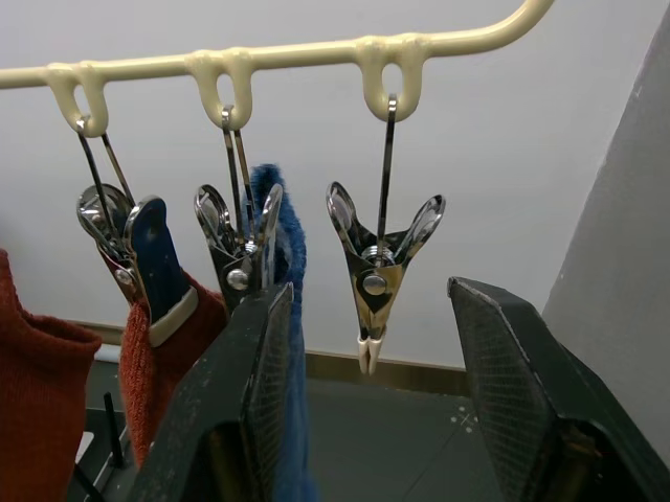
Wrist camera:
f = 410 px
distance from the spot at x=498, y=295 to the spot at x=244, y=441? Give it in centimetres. I get 5.7cm.
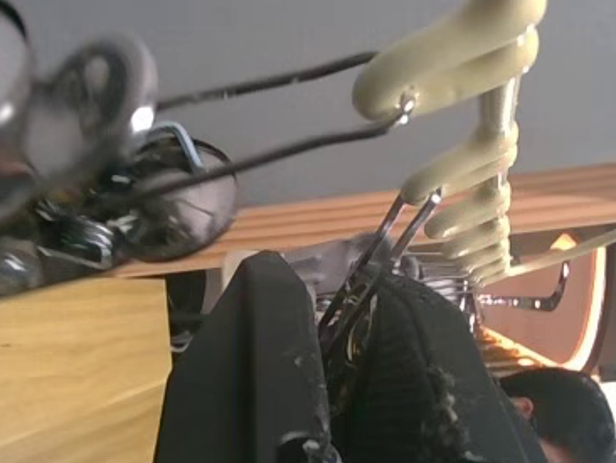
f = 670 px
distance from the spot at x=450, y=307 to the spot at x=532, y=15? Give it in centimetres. I get 6.0cm.
